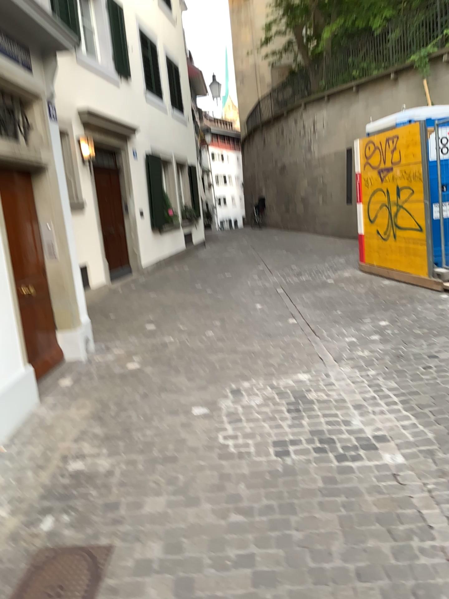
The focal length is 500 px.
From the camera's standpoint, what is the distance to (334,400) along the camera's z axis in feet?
11.6

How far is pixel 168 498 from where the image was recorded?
254cm

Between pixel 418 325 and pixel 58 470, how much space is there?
3.65m

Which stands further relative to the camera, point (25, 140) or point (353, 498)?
point (25, 140)

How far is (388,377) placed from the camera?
12.7ft

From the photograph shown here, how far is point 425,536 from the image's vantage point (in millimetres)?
2158

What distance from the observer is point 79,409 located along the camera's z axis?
12.0 ft

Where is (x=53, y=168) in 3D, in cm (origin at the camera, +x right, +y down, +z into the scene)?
(-157, -118, 459)

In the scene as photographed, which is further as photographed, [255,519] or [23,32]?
[23,32]

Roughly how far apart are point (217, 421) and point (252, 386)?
64 centimetres

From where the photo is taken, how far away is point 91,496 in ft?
8.55

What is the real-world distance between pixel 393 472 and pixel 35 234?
138 inches

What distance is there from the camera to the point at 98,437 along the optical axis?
3.23 meters

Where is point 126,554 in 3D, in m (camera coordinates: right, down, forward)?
(-0.43, 1.11, 2.17)

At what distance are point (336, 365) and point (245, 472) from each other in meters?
1.76

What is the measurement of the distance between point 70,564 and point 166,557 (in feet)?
1.36

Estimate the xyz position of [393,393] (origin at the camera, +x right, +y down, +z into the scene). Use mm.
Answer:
(1192, 679, 3564)

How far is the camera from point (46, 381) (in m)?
4.23

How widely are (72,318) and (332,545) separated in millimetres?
3530

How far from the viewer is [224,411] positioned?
11.5ft
